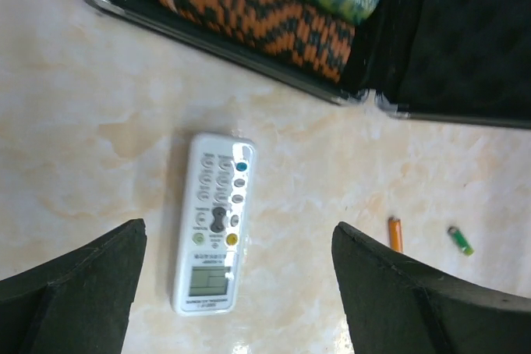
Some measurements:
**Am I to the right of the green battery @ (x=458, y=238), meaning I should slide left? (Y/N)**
N.

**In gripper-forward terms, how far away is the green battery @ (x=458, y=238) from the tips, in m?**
0.114 meters.

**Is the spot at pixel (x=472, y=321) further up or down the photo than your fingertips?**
Down.

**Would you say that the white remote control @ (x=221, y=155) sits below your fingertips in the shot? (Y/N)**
N.

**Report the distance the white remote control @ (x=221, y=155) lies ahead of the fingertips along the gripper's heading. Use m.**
0.084 meters.

